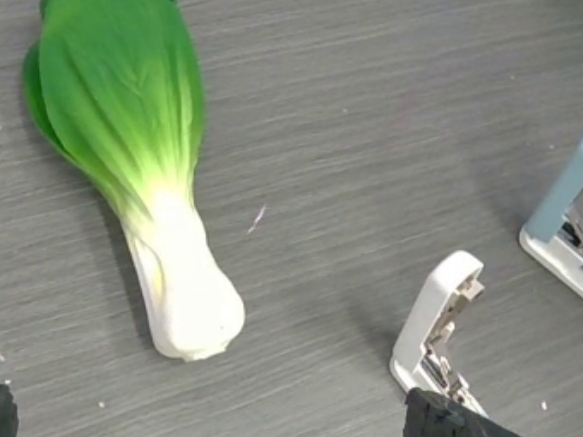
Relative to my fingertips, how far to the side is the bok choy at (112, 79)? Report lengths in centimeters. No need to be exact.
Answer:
Just about 6 cm to the left.
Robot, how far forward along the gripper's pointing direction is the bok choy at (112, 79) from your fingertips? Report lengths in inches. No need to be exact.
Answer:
About 10 in along the axis.
